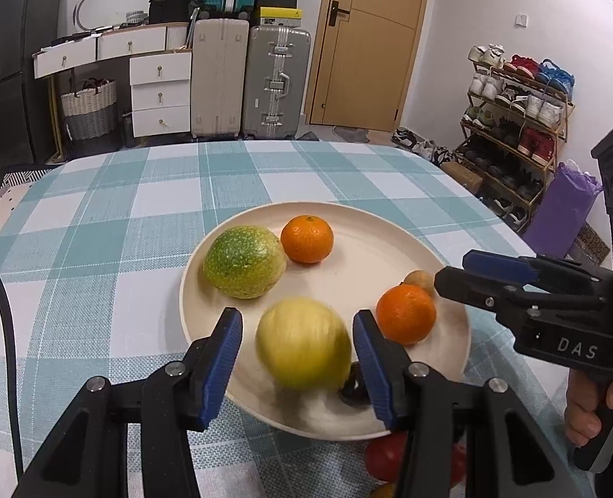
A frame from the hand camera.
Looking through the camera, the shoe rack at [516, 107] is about 46 in away.
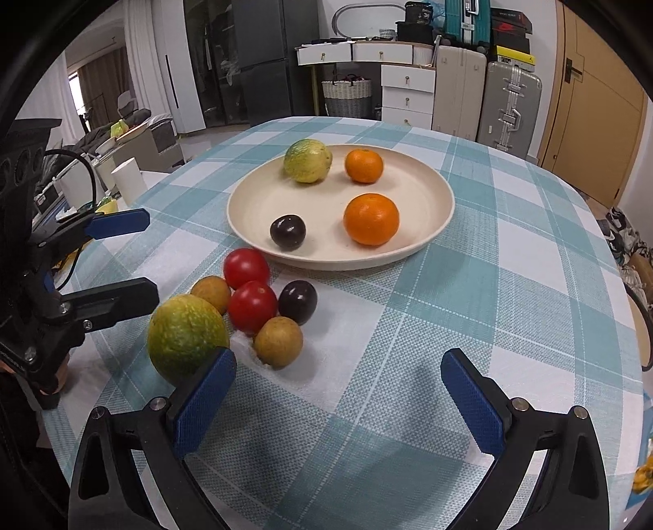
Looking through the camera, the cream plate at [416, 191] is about 9 in away.
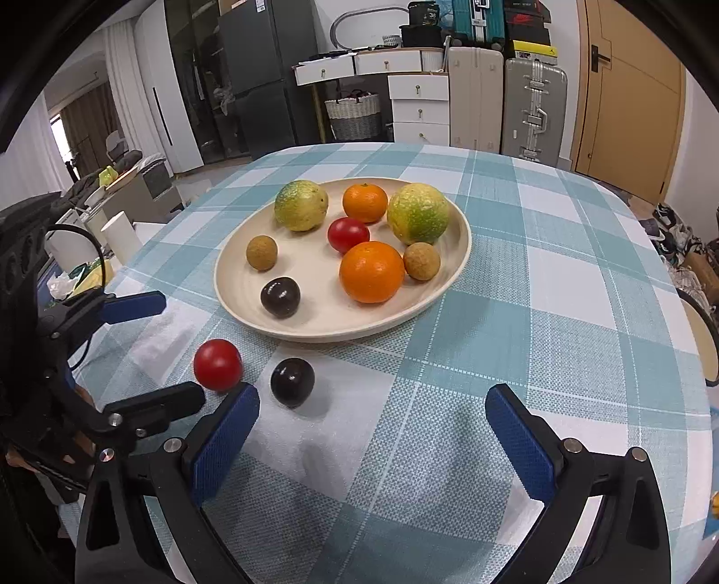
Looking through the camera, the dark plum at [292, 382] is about 5 in away.
